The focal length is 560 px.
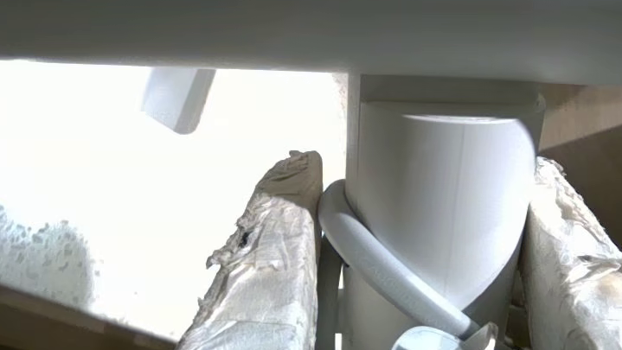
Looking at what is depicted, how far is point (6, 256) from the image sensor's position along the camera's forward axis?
0.31m

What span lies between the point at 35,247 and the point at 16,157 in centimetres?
5.1

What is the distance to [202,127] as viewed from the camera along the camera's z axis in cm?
45.0

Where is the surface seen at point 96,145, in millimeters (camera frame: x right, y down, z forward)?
(-134, -18, 369)

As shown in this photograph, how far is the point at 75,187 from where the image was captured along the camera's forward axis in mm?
352

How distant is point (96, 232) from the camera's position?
35.4 centimetres

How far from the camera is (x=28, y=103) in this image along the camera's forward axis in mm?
340

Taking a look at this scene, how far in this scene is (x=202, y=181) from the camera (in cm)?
43.1

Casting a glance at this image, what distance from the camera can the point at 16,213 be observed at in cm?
32.1

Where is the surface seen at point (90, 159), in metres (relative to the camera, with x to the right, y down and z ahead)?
(-0.136, -0.009, 0.364)

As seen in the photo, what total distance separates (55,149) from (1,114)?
0.03m

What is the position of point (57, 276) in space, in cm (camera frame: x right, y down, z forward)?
(-14.2, 5.8, 32.9)

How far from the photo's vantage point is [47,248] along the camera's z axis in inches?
12.93

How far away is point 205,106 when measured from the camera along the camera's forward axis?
1.505ft
